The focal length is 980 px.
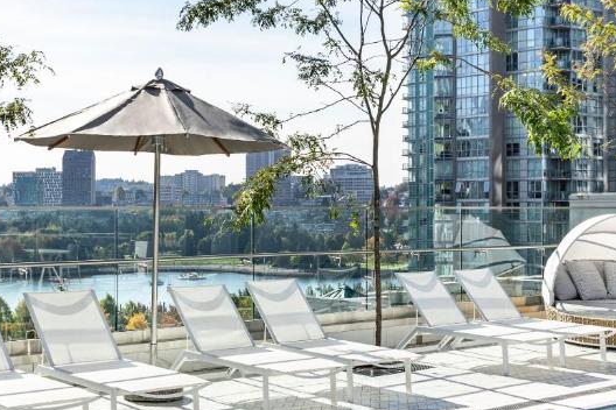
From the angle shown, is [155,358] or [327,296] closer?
[155,358]

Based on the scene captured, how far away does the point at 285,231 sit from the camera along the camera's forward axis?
9919 mm

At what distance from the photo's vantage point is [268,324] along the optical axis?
331 inches

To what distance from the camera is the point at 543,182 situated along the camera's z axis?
1705 inches

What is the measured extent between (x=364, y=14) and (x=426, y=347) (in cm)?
371

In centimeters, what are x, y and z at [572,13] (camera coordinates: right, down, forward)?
(352, -256, 1314)

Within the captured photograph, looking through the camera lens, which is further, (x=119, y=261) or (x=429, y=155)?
(x=429, y=155)

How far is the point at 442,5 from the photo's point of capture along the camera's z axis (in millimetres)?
9377

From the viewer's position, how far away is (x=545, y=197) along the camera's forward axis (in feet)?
141

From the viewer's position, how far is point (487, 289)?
10.1 m

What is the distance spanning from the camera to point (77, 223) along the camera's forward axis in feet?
28.3

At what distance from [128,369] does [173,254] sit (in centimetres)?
215

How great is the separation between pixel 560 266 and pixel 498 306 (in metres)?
1.57

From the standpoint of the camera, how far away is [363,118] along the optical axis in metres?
9.40

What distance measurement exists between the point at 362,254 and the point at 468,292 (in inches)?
48.9

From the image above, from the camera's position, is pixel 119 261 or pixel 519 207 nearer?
pixel 119 261

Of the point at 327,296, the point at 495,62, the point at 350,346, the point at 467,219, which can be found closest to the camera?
the point at 350,346

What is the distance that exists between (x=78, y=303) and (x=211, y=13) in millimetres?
3132

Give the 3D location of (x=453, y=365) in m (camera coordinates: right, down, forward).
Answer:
(1.42, 1.57, 9.59)

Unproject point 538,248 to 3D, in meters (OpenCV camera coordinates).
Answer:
(3.04, 0.58, 13.01)

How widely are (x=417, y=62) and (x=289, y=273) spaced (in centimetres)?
239

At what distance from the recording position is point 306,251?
1004 cm

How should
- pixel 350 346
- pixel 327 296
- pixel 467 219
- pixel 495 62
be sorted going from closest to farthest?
1. pixel 350 346
2. pixel 327 296
3. pixel 467 219
4. pixel 495 62
